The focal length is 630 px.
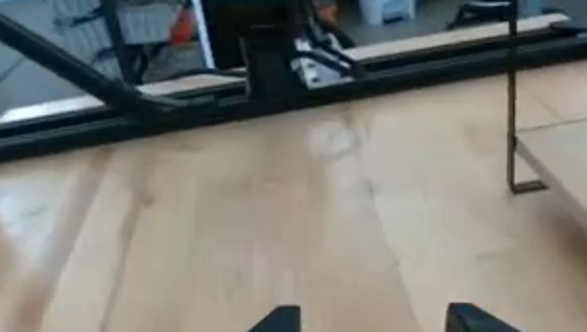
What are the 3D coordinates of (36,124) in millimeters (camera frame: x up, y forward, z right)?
(44, 697, -279)

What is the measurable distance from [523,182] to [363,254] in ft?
0.446

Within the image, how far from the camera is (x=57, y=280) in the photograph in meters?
0.443

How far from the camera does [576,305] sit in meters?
0.333

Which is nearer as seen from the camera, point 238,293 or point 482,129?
point 238,293

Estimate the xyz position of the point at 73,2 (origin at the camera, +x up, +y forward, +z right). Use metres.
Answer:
(0.609, 2.459, -0.831)

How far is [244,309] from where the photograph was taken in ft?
1.241

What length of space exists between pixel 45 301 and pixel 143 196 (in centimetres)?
14.0

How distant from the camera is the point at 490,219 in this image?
423mm

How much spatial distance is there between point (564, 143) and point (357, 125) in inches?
8.72

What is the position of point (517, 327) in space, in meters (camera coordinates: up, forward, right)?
(-0.086, 0.327, 0.120)

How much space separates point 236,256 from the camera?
0.431m

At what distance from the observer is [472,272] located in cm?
37.4

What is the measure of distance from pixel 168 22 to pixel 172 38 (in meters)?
0.089

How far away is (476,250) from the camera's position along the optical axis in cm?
39.4

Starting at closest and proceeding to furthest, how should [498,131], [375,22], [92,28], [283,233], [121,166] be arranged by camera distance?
[283,233] → [498,131] → [121,166] → [92,28] → [375,22]

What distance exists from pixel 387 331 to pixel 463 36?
1.653ft

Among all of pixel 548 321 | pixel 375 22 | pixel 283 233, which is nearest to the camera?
pixel 548 321

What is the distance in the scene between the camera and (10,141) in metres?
0.665

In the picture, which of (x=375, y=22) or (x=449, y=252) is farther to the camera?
(x=375, y=22)

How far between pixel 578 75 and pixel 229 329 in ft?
1.482

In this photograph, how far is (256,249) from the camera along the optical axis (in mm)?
437

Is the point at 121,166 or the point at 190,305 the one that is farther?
the point at 121,166
